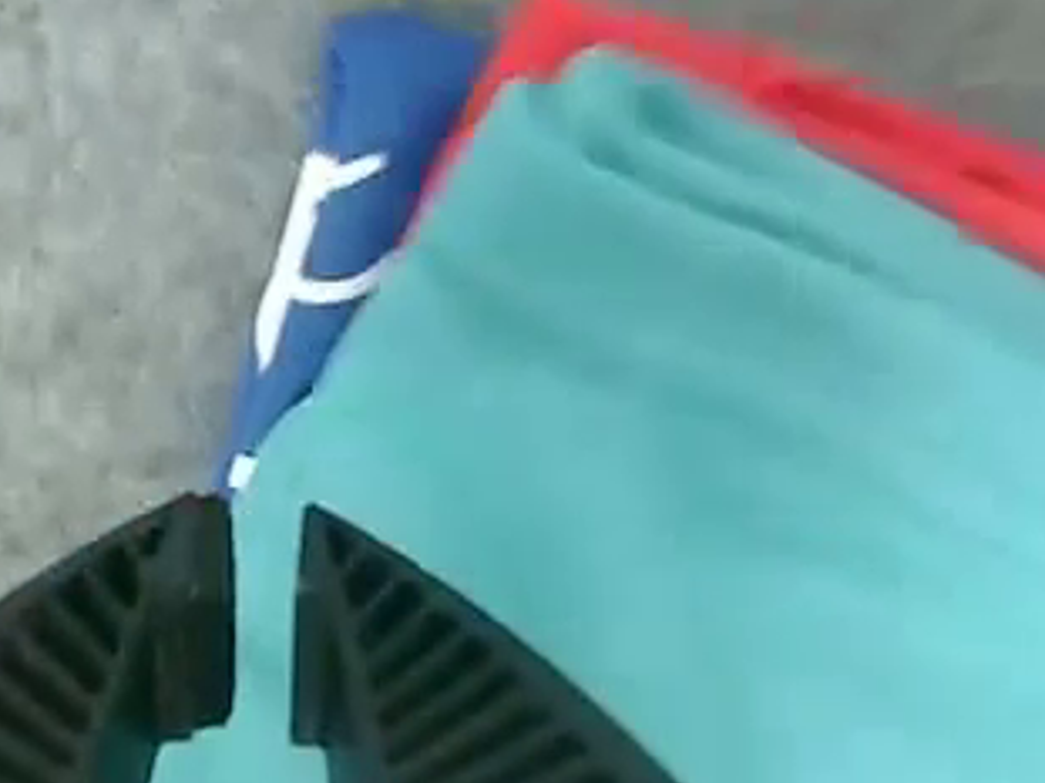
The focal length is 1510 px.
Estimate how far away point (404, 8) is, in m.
0.186
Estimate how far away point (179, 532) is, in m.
0.126
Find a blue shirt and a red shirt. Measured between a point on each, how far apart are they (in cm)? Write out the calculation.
Blue shirt: at (378, 136), depth ≈ 17.3 cm
Red shirt: at (986, 183), depth ≈ 15.0 cm
Offset in the image plane ≈ 6.0 cm
Depth offset = 17.3 − 15.0 = 2.3 cm
Distance = √(offset in the image plane² + depth offset²) = √(6.0² + 2.3²) = 6.4 cm
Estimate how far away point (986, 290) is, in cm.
15.0
